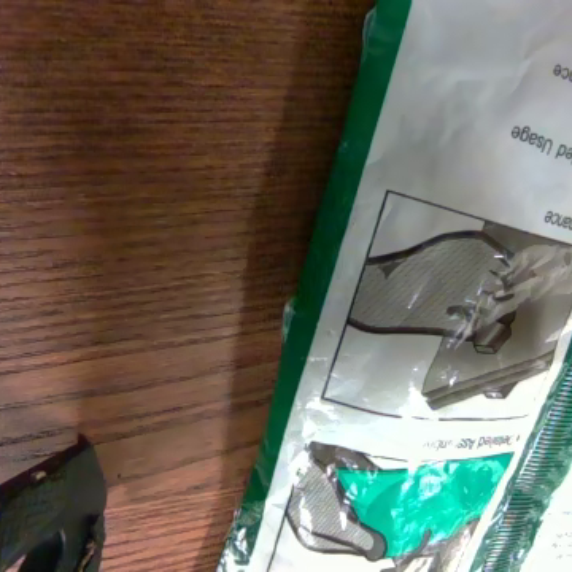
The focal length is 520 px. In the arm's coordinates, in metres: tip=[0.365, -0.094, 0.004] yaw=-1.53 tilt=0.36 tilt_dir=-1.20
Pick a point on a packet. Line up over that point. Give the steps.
Packet: pixel (517, 302)
Spot straight below the gripper: (348, 457)
Gap right in the picture ~ 0.034 m
Gap up in the picture ~ 0.028 m
Picture right, in the arm's axes = (cos(yaw), sin(yaw)) = (cos(-1.53), sin(-1.53)) = (0.041, -0.999)
Picture up, in the arm's axes = (-sin(yaw), cos(yaw)) = (0.999, 0.041)
Move = gap right * picture right + gap up * picture up = 0.034 * (0.041, -0.999) + 0.028 * (0.999, 0.041) = (0.029, -0.033) m
New position = tip + move = (0.365, -0.094) + (0.029, -0.033) = (0.394, -0.127) m
Length of the move = sqrt(0.029**2 + (-0.033)**2) = 0.044 m
Lined up to begin with (within 0.02 m)? 0.044 >= 0.02, so no
